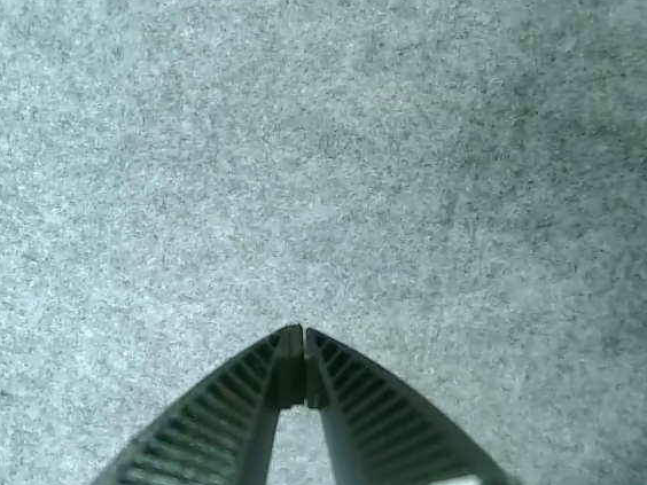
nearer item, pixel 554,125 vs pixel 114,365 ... pixel 554,125
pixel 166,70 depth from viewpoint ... 26.1 centimeters
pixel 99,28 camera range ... 26.5 centimeters
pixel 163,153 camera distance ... 26.6 centimeters
